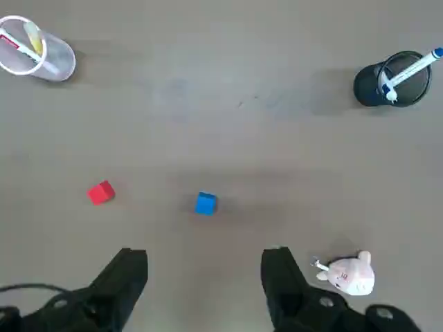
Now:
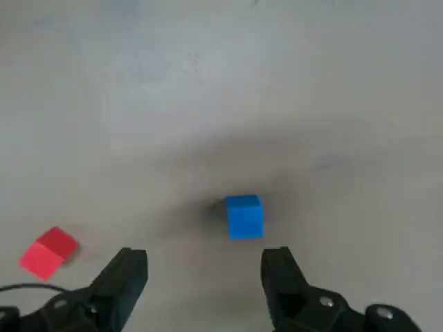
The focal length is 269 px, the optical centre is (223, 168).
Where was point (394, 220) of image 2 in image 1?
[285, 231]
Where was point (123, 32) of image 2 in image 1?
[175, 98]
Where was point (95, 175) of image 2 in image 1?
[137, 160]
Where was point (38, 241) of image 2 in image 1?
[99, 184]
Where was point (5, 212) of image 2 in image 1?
[83, 165]
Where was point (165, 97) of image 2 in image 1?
[185, 133]
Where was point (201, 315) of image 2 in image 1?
[167, 254]
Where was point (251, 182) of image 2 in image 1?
[215, 188]
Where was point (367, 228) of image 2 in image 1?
[269, 231]
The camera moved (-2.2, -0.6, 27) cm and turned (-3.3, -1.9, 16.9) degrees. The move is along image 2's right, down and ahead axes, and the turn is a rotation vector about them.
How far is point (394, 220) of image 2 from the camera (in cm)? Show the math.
Match in image 1: (285, 231)
Lens distortion: small
Without the rotation = (285, 231) rotated by (3.3, 1.9, -16.9) degrees = (307, 194)
Parallax in x = 307 - 394 = -87 px
Pixels from centre = 307 - 223 = 84 px
Depth = (focal length × move right - pixels from centre × move ahead) / parallax = (269 × (-2.2) - 84 × 27) / (-87) = (-591.8 - 2268) / (-87) = -2859.8 / (-87) = 32.9 cm
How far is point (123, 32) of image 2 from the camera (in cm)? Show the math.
Match in image 1: (175, 98)
Lens distortion: small
Without the rotation = (175, 98) rotated by (3.3, 1.9, -16.9) degrees = (163, 98)
Parallax in y = 98 - 32 = 66 px
Pixels from centre = 98 - 168 = -70 px
Depth = (focal length × move down - pixels from centre × move ahead) / parallax = (269 × (-0.6) - (-70) × 27) / 66 = (-161.4 - (-1890)) / 66 = 1728.6 / 66 = 26.2 cm
